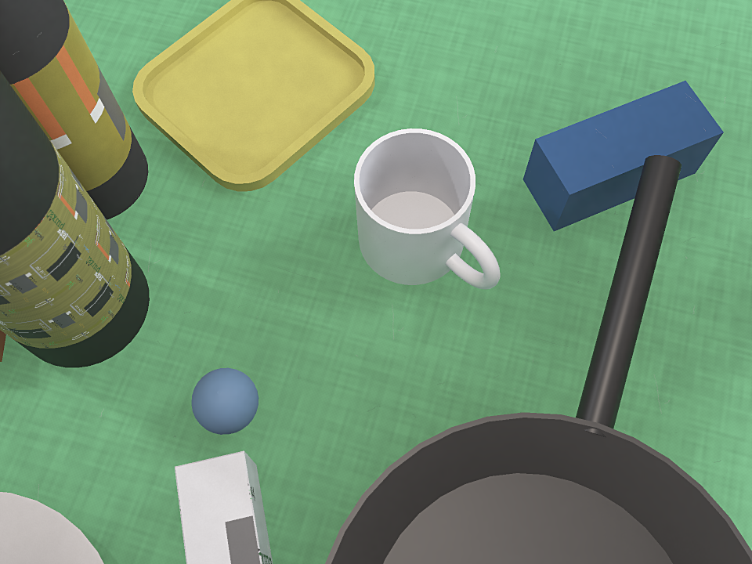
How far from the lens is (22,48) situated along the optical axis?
0.389 m

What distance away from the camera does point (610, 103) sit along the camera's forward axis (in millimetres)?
574

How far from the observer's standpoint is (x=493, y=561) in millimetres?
446

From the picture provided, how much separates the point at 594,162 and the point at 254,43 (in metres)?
0.276

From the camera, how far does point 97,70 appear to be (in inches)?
18.15

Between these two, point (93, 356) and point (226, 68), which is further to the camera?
point (226, 68)

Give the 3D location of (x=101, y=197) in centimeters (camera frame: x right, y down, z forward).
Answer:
(-18.3, -5.7, 51.7)

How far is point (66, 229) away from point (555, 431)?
0.285 meters

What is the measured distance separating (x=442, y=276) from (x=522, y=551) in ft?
0.589

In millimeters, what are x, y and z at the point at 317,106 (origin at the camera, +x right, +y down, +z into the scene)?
(-43, -130, 573)

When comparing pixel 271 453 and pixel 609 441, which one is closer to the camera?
pixel 609 441

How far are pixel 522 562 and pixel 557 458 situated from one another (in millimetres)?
62

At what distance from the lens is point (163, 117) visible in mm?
562

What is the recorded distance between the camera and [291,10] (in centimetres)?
60.9

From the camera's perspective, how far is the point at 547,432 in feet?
1.454

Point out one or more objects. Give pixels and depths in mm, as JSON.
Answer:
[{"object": "mug", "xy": [418, 198], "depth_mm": 540}, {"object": "block", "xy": [616, 153], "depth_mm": 498}]

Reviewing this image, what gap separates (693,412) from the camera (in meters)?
0.482

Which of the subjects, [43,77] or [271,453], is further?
[271,453]
